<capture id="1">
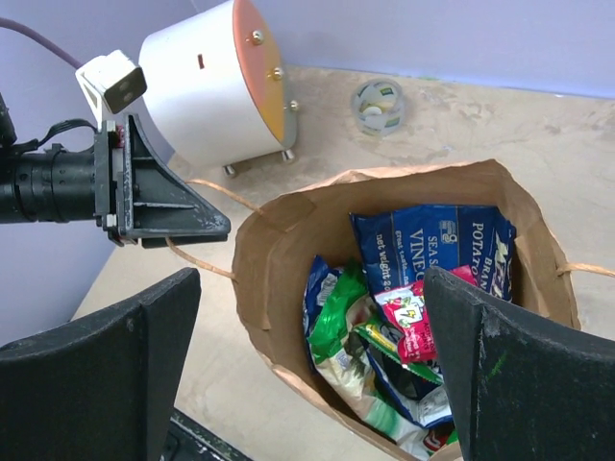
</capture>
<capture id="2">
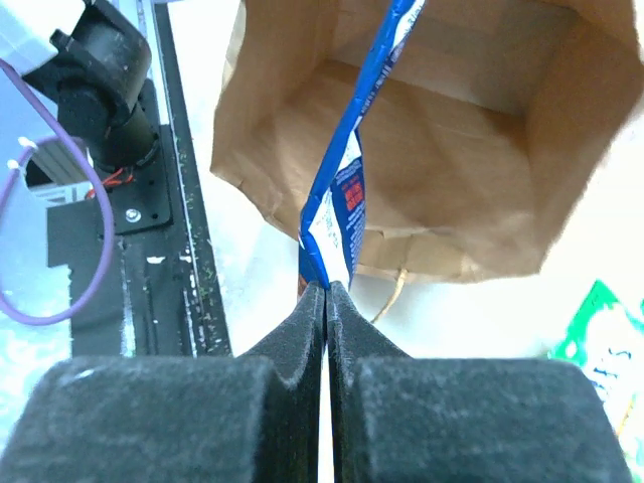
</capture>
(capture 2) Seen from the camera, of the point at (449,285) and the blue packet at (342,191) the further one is the point at (449,285).
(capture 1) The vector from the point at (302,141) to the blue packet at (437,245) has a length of 41.6 cm.
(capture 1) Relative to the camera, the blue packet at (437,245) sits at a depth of 39.6 cm.
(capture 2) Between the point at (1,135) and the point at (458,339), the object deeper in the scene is the point at (1,135).
